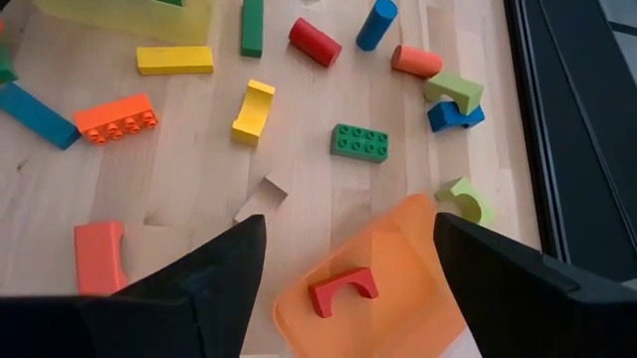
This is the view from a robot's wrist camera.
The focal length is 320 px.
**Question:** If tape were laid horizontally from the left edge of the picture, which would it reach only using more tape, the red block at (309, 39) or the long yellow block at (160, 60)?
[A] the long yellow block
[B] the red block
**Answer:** [B] the red block

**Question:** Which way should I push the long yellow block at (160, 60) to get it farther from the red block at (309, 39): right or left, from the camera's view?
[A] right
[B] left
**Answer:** [B] left

